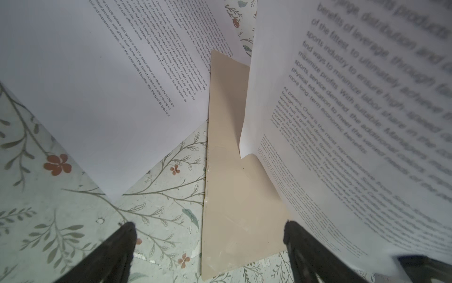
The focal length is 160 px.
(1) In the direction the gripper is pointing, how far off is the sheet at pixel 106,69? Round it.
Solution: ~0.12 m.
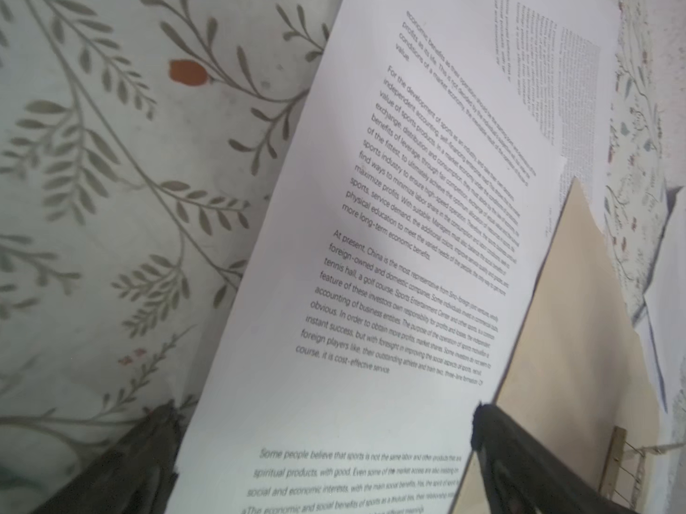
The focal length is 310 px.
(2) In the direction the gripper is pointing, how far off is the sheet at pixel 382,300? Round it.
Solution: ~0.05 m.
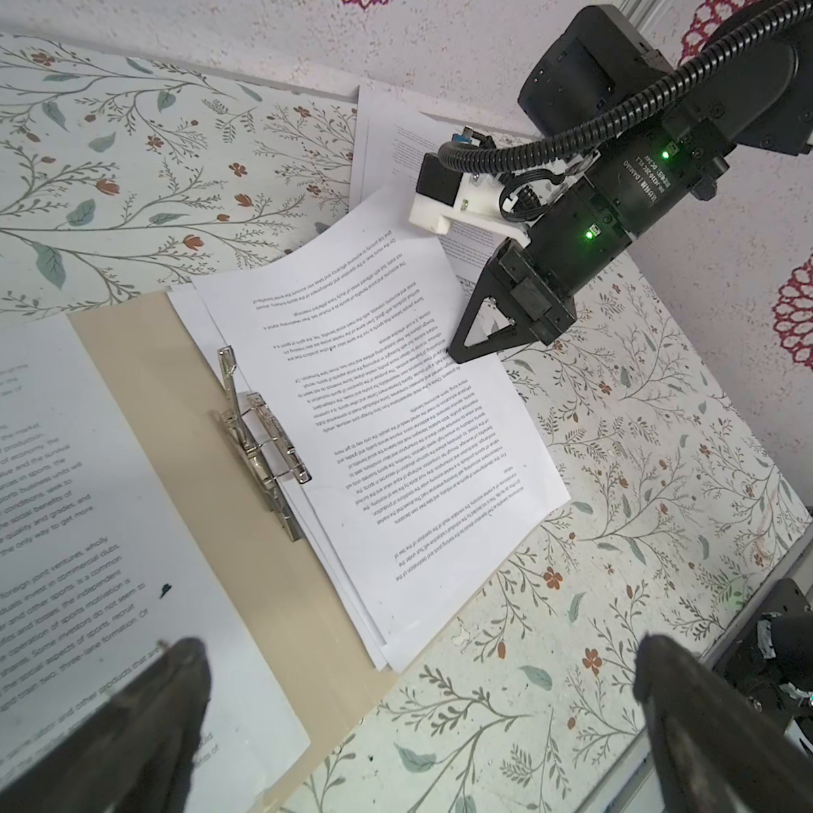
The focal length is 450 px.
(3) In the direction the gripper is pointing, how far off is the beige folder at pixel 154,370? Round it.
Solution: ~0.23 m.
